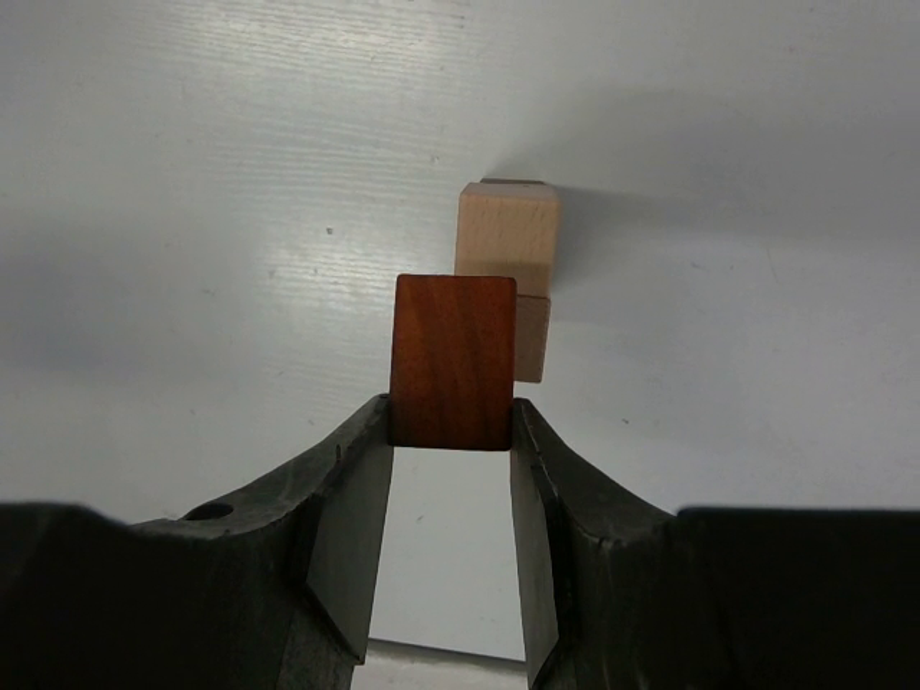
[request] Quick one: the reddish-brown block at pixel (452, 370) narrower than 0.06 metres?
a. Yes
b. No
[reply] a
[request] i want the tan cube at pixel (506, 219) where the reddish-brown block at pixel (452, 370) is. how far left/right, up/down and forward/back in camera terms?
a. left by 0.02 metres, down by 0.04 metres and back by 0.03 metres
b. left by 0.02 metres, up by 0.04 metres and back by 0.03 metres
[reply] a
